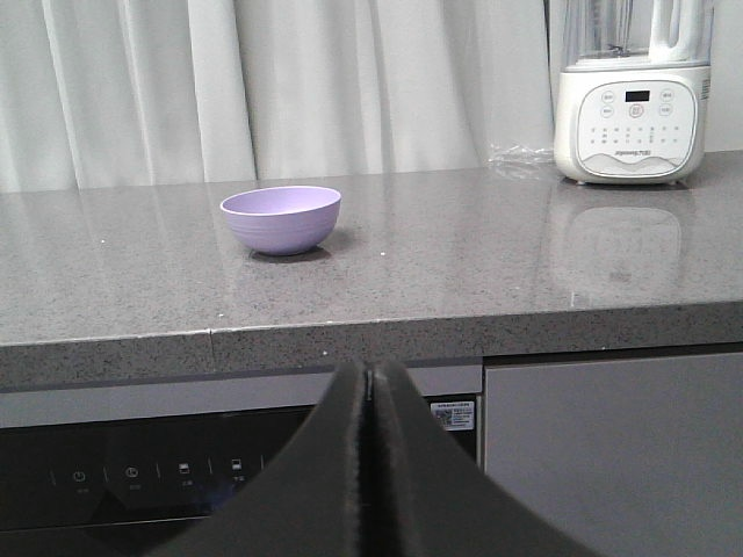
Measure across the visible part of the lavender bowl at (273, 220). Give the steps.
Physical size ≈ 11.5 cm
Edge pixels: (226, 220), (336, 220)
Apparent size = 336 - 226 = 110 px
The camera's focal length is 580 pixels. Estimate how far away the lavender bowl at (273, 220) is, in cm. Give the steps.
Distance = focal length * physical size / apparent size = 580 * 11.5 / 110 = 60.6 cm
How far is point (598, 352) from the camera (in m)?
0.503
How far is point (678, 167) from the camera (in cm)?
80.2
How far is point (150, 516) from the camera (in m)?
0.546
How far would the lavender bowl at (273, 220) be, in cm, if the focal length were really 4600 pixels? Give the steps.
Distance = focal length * physical size / apparent size = 4600 * 11.5 / 110 = 480.9 cm
